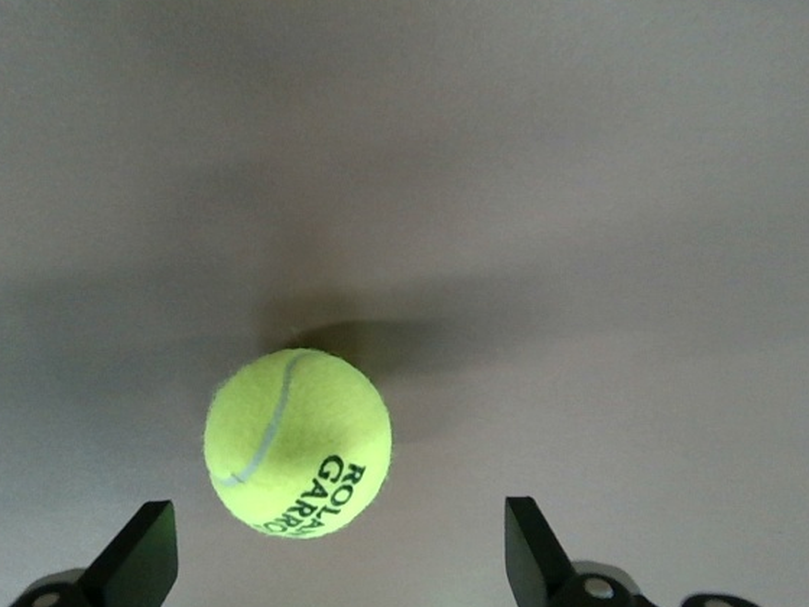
- How much distance separates the camera from the tennis ball at pixel [298, 424] in inches?
- 6.8 in
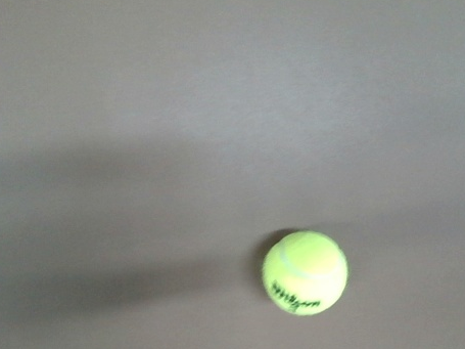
- How much distance separates the camera from the yellow-green tennis ball at pixel [306, 266] in inches?
- 11.9 in
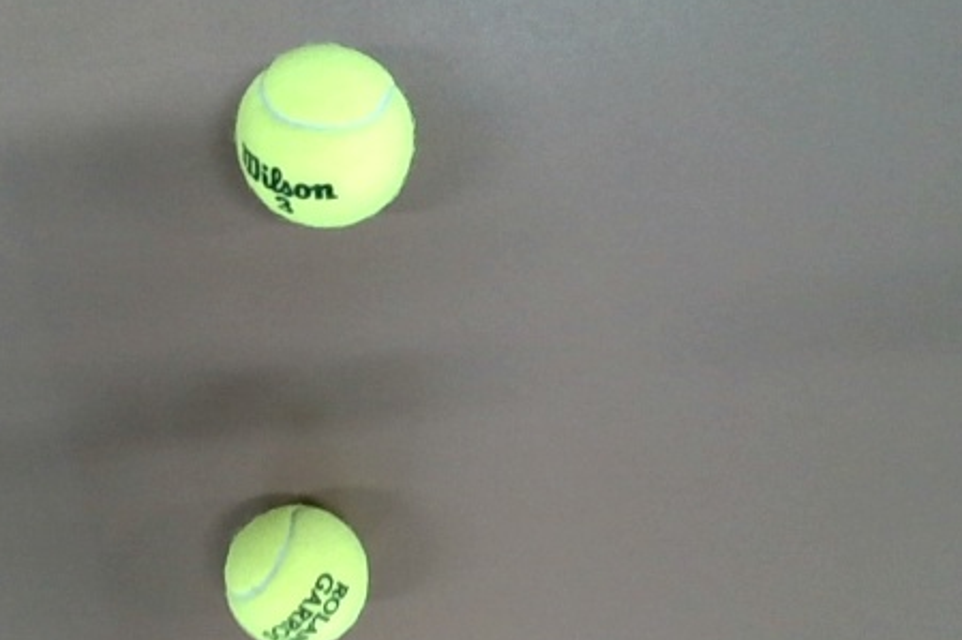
- How much distance separates the camera from the tennis ball at pixel [326, 123] in inches?
- 11.4 in
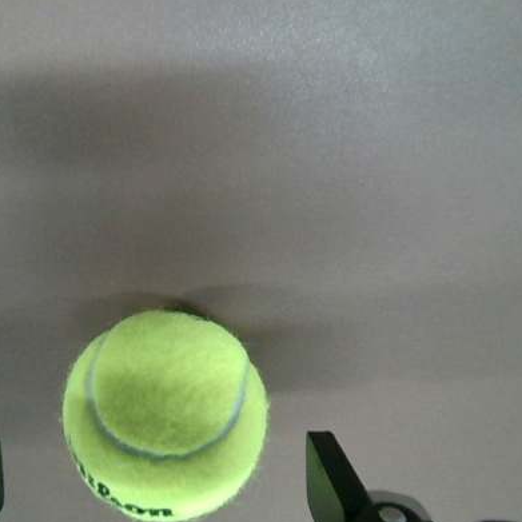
- How much distance separates the camera from the yellow-green tennis ball at pixel [166, 411] in inches?
- 5.8 in
